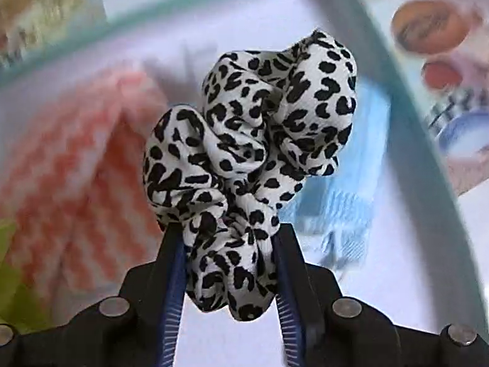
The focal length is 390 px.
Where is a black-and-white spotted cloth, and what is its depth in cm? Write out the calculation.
Position in the image: (274, 122)
Endpoints: (159, 121), (301, 189)
Size in pixels = √((301 − 159)² + (189 − 121)²) = 157 px
True size ≈ 4.8 cm
Depth = focal length × true size / size in pixels = 390 × 4.8 / 157 = 11.9 cm
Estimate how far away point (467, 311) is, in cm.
14.3
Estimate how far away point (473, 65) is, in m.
0.191
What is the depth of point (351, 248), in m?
0.166
